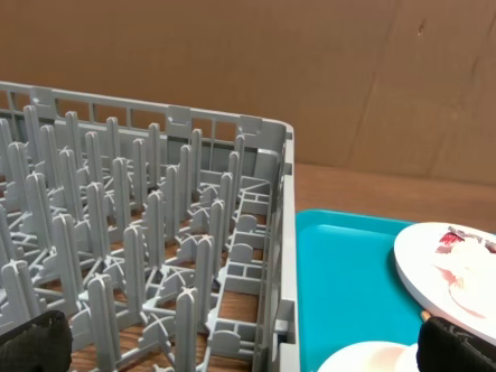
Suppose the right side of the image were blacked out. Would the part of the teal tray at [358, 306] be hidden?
yes
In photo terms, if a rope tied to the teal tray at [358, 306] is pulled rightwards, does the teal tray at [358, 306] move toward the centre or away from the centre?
away from the centre
